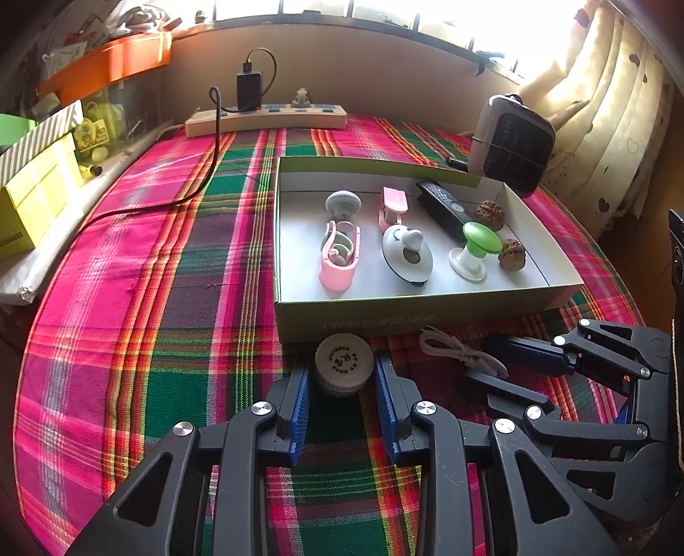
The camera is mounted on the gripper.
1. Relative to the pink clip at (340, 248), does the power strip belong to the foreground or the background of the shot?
the background
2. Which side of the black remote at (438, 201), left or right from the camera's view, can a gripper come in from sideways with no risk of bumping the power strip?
right
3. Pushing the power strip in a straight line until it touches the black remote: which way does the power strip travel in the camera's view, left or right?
right
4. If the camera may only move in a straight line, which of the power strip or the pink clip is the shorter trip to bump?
the pink clip
